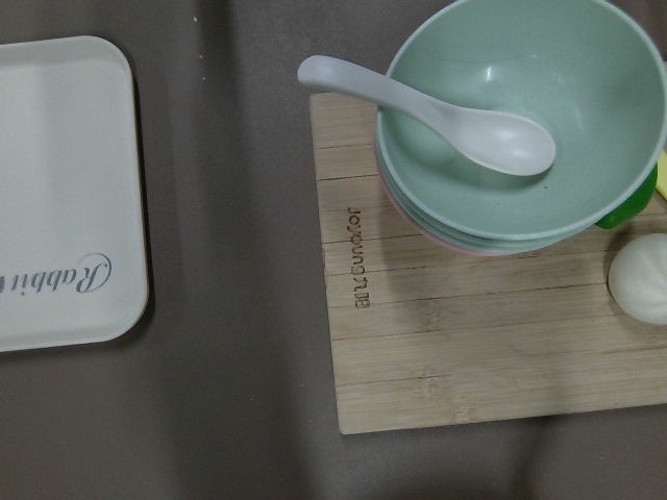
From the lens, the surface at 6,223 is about 35.4 cm away.
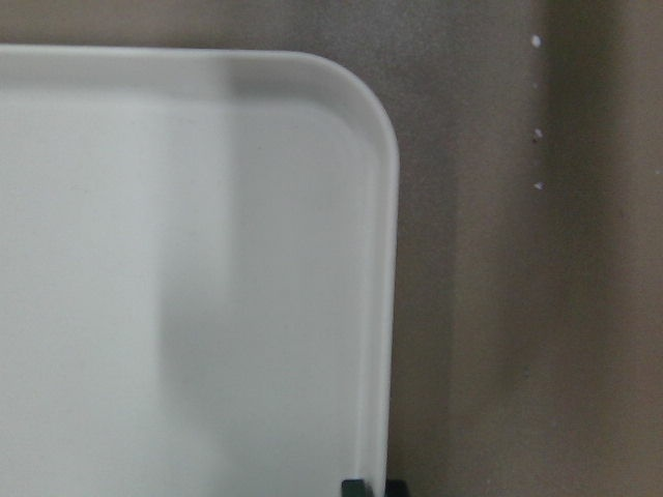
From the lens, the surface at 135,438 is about 16.0 cm away.
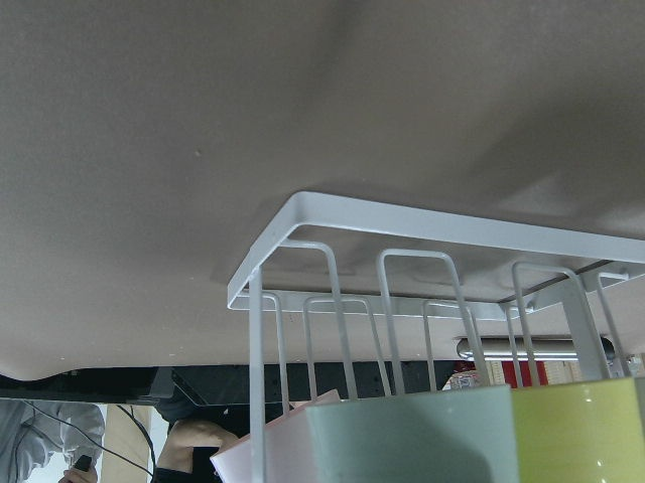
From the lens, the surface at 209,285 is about 29.0 cm away.
